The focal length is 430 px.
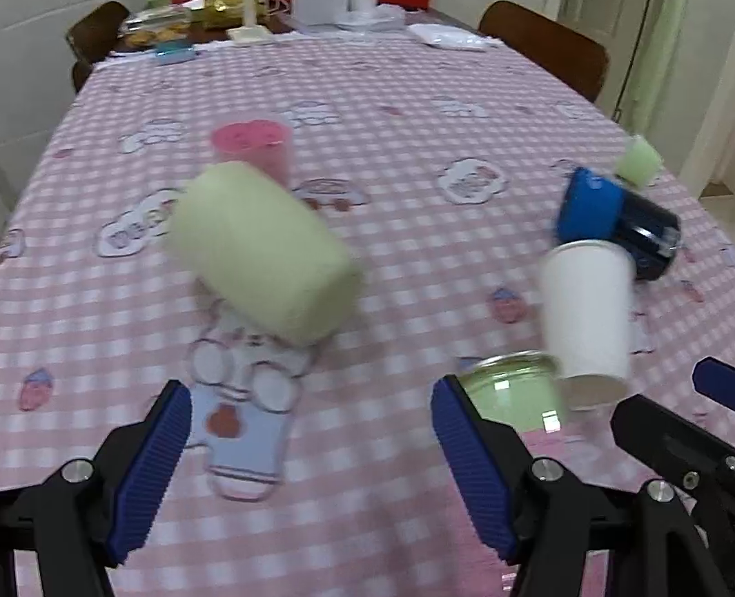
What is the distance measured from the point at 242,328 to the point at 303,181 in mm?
163

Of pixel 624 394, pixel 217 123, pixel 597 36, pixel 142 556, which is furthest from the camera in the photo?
pixel 597 36

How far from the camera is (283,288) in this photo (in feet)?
0.68

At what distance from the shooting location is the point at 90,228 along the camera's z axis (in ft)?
0.97

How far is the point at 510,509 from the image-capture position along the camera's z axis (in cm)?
7.1

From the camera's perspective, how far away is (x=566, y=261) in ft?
0.81

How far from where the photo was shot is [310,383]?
23.8 centimetres

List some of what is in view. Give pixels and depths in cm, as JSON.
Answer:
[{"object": "pink cup", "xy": [252, 150], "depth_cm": 27.3}, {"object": "white paper cup", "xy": [586, 318], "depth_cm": 22.2}, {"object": "pink checked tablecloth", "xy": [375, 118], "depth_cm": 45.6}, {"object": "green-and-pink can", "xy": [513, 390], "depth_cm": 16.9}, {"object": "pale green cup", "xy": [265, 256], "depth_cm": 21.0}, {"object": "blue-capped dark jar", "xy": [617, 218], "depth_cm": 29.7}]

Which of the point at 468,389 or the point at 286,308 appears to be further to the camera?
the point at 286,308

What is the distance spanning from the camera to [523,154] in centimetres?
44.4

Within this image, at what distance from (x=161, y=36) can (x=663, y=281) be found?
2.901 feet

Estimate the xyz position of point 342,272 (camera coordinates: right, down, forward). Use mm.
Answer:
(-13, -13, 216)

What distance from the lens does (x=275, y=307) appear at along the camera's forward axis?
21.0cm

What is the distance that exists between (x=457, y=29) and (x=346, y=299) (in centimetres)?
76.8

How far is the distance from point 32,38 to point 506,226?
1.33 m

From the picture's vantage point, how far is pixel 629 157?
1.356 ft

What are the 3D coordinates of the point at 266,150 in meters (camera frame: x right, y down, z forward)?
(-0.068, -0.103, 0.277)

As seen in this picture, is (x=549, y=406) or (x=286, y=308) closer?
(x=549, y=406)
